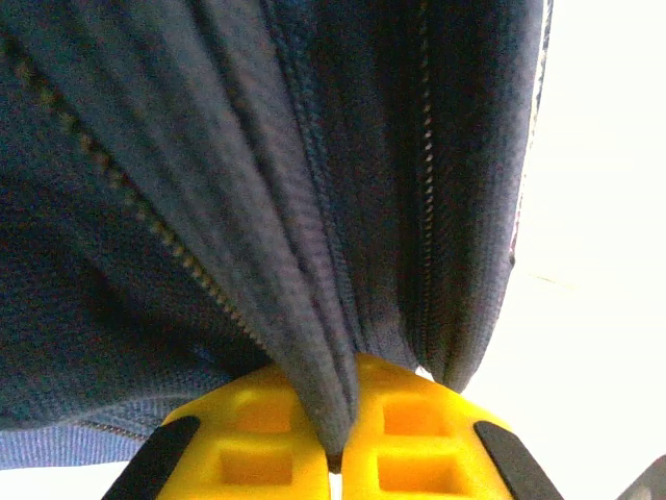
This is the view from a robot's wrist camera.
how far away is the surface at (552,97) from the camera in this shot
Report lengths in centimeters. Approximately 50.7 centimeters
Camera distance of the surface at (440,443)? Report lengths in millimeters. Approximately 58 millimeters
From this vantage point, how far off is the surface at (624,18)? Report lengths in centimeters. Approximately 40.2 centimeters
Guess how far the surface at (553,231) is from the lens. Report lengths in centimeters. Approximately 68.8 centimeters
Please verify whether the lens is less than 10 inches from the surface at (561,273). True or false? False
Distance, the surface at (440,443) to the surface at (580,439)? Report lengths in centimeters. Approximately 73.4 centimeters
